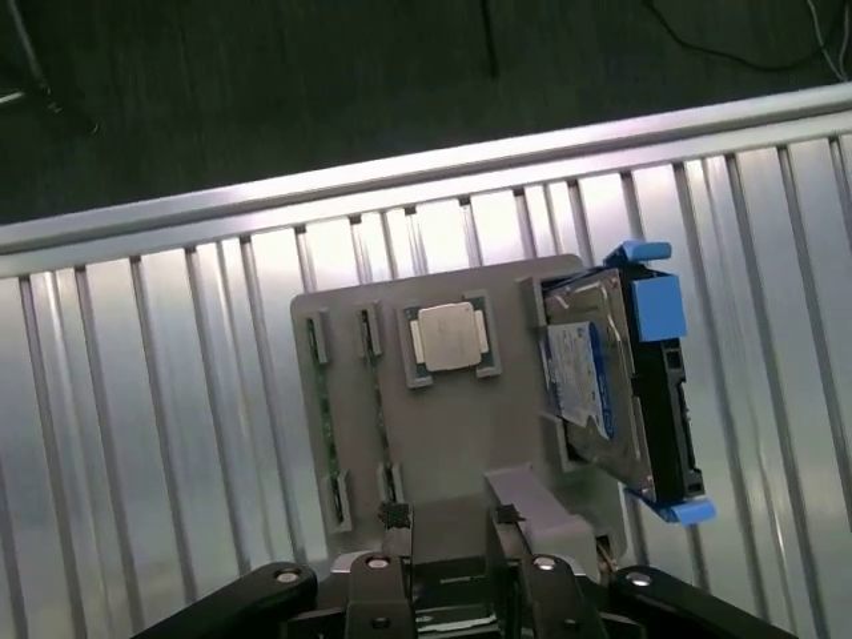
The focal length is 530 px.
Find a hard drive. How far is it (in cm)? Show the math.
Position in the image: (617, 325)
Edge pixels: (606, 268), (631, 490)
Size in the image = √((631 - 606)² + (490 - 268)²) = 223 px
Actual size ≈ 10.2 cm
Depth = focal length × actual size / size in the image = 530 × 10.2 / 223 = 24.2 cm
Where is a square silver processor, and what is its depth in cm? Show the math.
Position in the image: (447, 333)
Edge pixels: (412, 342), (485, 332)
Size in the image = √((485 - 412)² + (342 - 332)²) = 74 px
Actual size ≈ 4.9 cm
Depth = focal length × actual size / size in the image = 530 × 4.9 / 74 = 35.1 cm
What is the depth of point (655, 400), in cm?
22.0
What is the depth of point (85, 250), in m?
0.368
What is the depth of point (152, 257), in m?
0.370
